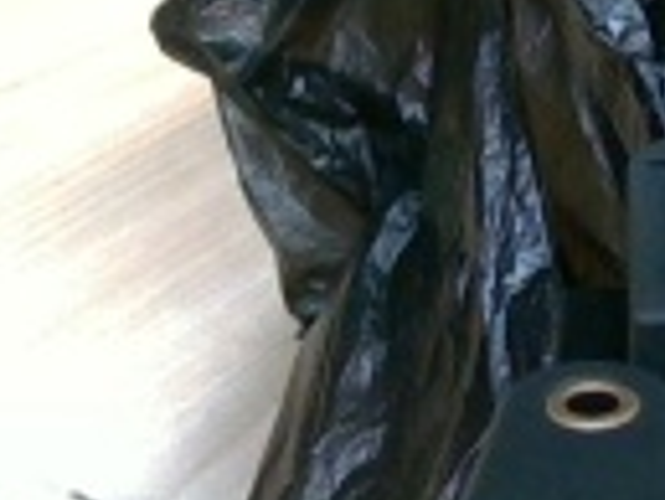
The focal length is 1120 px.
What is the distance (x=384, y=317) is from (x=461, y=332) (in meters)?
0.020

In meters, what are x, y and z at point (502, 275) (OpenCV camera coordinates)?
(0.021, 0.003, 0.137)

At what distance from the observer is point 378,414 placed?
16.1 centimetres

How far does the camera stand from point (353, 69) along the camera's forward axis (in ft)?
0.557

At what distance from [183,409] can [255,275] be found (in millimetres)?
31

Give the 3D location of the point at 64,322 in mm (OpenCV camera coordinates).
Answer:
(-49, 14, 237)

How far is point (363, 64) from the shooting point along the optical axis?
169 millimetres

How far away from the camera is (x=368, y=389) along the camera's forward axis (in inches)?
6.41

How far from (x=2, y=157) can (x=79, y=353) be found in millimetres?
50

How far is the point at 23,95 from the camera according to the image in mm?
265

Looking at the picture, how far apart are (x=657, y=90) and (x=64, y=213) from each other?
0.155 metres

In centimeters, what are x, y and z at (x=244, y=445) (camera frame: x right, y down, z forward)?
(-1.5, 3.6, 22.2)

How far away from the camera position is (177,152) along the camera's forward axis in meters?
0.256

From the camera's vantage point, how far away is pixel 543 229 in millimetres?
137

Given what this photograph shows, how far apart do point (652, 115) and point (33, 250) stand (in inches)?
6.11

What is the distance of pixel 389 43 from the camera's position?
168mm

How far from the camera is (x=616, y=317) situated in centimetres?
9.2
